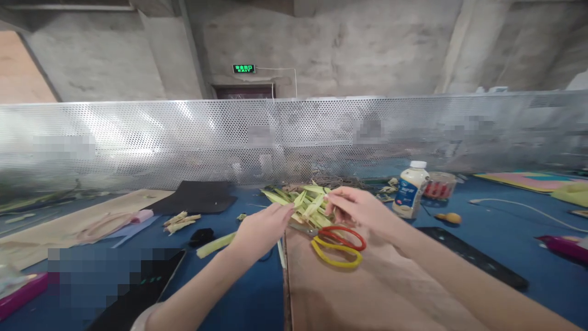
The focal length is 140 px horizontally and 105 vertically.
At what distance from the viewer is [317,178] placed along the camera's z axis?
65.0 cm

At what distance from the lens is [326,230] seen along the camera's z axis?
0.366 meters

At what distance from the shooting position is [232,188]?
25.59 inches

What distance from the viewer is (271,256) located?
0.305 metres

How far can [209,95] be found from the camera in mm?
2185

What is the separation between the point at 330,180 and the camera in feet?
2.044

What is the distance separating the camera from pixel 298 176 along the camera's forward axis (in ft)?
2.367

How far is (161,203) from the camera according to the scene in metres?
0.536

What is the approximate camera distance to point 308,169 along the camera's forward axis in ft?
2.372
